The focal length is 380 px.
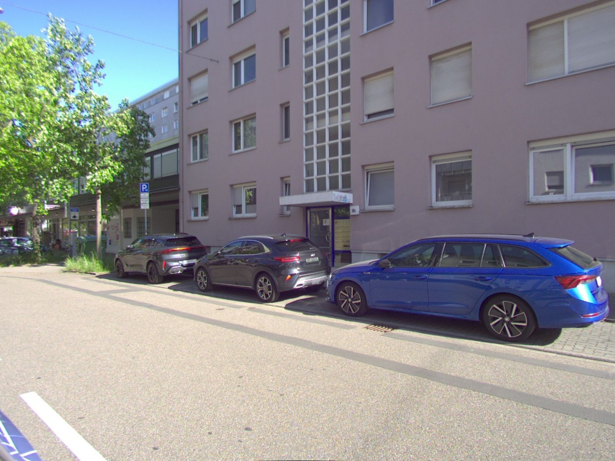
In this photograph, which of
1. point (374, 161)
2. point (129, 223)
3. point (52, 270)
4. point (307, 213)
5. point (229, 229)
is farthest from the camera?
point (129, 223)

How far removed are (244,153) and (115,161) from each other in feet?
24.9

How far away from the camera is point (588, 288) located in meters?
4.93

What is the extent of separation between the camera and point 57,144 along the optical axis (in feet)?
54.3

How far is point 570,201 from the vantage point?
338 inches

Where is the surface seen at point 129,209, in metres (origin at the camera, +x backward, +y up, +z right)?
(-27.90, 1.47, -13.03)

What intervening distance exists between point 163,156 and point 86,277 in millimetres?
11390

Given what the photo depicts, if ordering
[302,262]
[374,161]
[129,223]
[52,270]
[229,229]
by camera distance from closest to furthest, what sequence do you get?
1. [302,262]
2. [374,161]
3. [229,229]
4. [52,270]
5. [129,223]

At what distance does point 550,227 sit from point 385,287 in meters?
4.83

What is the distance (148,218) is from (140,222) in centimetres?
68

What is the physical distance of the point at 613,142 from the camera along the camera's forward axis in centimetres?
844

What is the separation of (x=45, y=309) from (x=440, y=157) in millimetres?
10336

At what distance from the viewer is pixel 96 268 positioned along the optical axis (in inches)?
650

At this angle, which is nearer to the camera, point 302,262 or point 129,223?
point 302,262

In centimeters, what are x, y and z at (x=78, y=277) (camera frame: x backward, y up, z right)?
(-1552, -186, -935)

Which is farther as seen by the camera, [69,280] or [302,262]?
[69,280]

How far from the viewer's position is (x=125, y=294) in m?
10.5

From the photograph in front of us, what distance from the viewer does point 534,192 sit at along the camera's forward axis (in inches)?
366

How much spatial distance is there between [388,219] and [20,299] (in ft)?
33.2

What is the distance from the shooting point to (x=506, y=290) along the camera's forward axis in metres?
5.39

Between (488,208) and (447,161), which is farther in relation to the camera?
(447,161)

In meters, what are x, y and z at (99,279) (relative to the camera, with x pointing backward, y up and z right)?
(-14.62, -1.84, -7.99)

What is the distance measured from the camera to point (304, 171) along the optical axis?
45.8 feet
